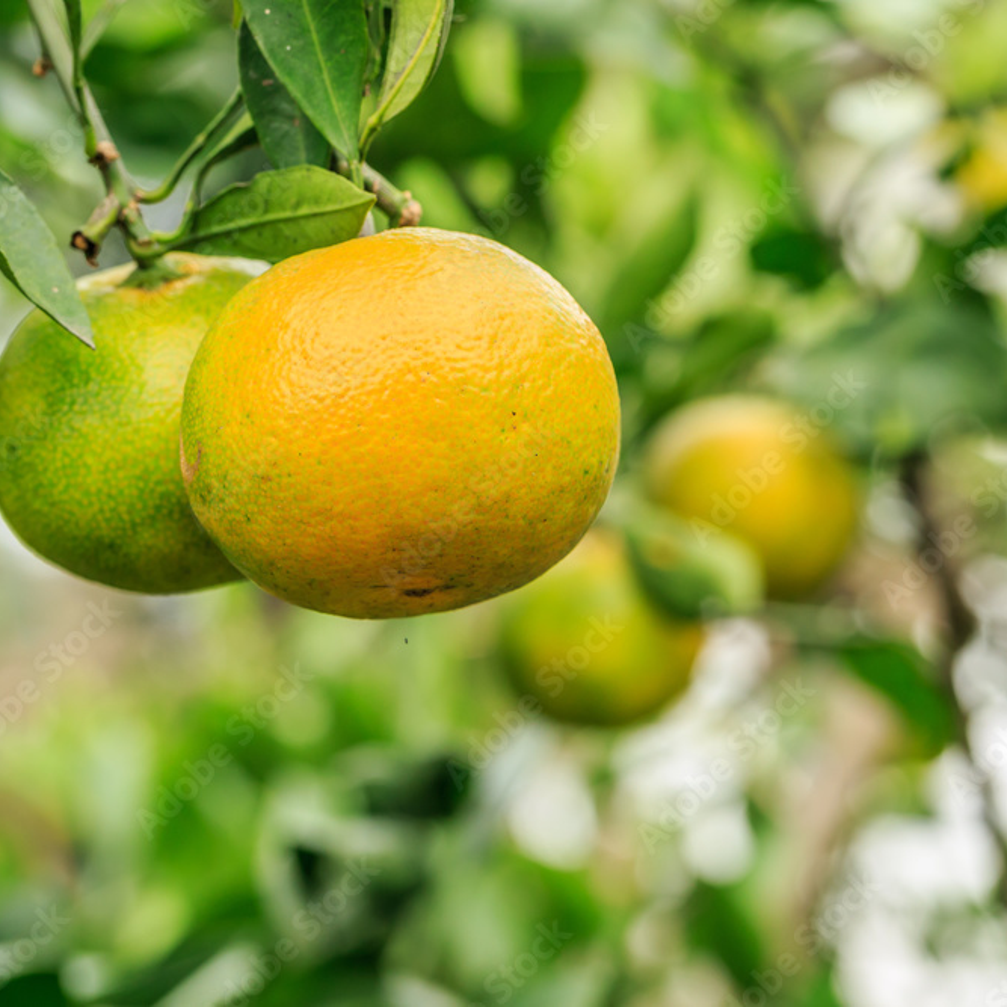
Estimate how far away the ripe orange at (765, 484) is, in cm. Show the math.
Opposite edges: (667, 419), (843, 561)
Real size: about 5.6 cm
Size in pixels = sqrt((843 - 667)^2 + (561 - 419)^2) = 226 px
Focal length: about 4650 px
Depth = focal length * real size / size in pixels = 4650 * 5.6 / 226 = 115.2 cm
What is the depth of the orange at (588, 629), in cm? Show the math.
Opposite edges: (531, 583), (657, 714)
Real size: about 4.2 cm
Size in pixels = sqrt((657 - 531)^2 + (714 - 583)^2) = 182 px
Depth = focal length * real size / size in pixels = 4650 * 4.2 / 182 = 107.3 cm
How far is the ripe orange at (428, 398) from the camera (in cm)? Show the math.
Opposite edges: (180, 423), (621, 423)
Real size: about 6.9 cm
Size in pixels = 621 - 180 = 441 px
Depth = focal length * real size / size in pixels = 4650 * 6.9 / 441 = 72.8 cm
